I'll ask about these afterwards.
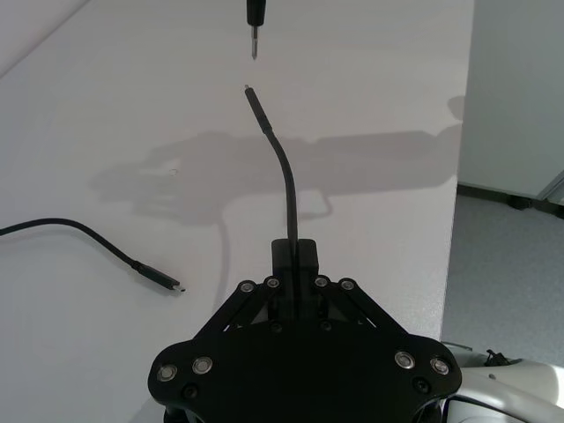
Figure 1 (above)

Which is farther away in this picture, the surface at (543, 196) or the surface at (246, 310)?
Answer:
The surface at (543, 196)
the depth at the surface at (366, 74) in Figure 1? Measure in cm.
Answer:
41.9 cm
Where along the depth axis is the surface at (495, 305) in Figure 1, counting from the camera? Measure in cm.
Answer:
139.9 cm
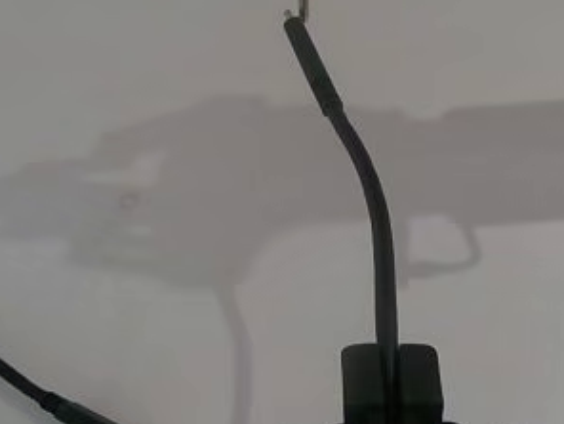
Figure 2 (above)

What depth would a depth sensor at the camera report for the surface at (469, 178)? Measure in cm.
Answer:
32.7 cm
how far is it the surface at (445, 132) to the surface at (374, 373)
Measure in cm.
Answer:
20.9 cm
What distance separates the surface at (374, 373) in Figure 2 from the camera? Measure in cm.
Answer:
15.9 cm
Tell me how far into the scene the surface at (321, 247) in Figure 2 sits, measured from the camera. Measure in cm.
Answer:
30.4 cm
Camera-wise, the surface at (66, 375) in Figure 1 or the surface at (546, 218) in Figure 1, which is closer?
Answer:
The surface at (66, 375) in Figure 1
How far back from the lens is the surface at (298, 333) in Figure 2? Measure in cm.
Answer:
27.6 cm
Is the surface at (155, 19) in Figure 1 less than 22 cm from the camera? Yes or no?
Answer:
No
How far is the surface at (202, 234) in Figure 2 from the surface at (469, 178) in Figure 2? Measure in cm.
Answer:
11.8 cm
